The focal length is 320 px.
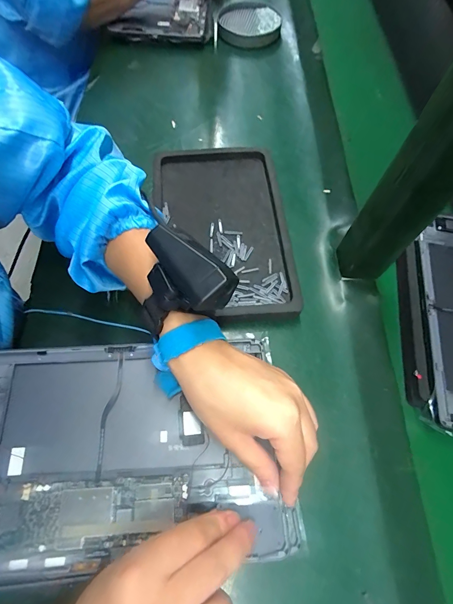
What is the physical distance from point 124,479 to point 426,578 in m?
0.251

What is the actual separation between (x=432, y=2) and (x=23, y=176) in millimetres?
969

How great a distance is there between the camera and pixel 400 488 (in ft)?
0.904

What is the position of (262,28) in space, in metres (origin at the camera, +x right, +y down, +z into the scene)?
(0.059, -0.459, 0.599)

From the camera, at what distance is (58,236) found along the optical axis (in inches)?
11.31

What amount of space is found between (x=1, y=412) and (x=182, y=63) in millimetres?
583

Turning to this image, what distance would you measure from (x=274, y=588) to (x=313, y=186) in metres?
0.447

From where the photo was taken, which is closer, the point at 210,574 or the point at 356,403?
the point at 210,574

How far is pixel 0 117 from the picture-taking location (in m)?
0.224

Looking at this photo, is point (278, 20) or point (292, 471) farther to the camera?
point (278, 20)

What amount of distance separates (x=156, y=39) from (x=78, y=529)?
0.698 meters

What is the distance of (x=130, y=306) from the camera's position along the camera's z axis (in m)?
0.350

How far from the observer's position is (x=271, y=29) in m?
0.601

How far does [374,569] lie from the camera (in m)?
0.245

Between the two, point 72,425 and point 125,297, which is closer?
point 72,425

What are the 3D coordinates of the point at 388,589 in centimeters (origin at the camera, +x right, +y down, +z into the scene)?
(12.7, 22.7, 23.8)

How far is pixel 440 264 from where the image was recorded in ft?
1.261

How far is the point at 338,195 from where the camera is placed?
1.443 feet

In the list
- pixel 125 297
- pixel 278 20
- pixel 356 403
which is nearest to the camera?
pixel 356 403

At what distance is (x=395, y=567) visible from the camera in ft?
0.805

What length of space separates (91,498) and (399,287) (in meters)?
0.366

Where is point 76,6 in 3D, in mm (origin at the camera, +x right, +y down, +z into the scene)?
(-225, -435, 512)

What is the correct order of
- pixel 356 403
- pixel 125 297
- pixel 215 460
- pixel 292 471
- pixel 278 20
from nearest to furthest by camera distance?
pixel 292 471 → pixel 215 460 → pixel 356 403 → pixel 125 297 → pixel 278 20
